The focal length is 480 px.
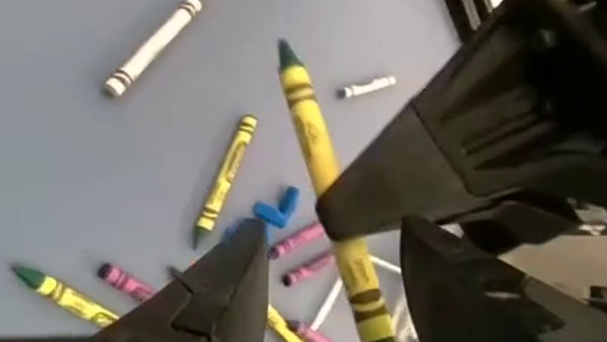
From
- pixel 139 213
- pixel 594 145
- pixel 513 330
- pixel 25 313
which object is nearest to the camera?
pixel 513 330

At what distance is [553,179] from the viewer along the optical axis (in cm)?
12.4

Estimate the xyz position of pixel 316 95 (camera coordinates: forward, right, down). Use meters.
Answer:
(0.367, 0.009, -0.058)

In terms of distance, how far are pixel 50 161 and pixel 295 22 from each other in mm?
200

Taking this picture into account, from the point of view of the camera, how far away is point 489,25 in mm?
131

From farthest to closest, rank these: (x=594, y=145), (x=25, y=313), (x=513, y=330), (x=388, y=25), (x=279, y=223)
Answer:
(x=388, y=25)
(x=279, y=223)
(x=25, y=313)
(x=594, y=145)
(x=513, y=330)

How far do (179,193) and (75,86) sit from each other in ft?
0.269

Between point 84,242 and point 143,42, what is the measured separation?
0.110 m

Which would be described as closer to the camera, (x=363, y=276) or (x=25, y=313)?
(x=363, y=276)

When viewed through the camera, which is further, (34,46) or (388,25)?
(388,25)

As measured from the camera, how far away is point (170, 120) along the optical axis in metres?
0.268

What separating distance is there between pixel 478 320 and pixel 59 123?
210 mm

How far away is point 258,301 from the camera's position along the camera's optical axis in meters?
0.094

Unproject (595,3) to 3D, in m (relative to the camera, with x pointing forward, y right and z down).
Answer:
(0.126, 0.076, -0.044)

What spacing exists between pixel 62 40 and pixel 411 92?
344mm

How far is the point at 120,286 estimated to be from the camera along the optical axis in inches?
9.56

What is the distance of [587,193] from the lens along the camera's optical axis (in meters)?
0.126

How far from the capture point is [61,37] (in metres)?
0.221

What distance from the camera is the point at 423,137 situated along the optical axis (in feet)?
0.421

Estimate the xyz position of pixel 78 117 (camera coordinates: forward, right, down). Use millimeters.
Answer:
(228, -110, -26)

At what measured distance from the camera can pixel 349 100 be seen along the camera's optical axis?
40.2 cm

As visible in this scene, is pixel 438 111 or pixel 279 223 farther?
pixel 279 223
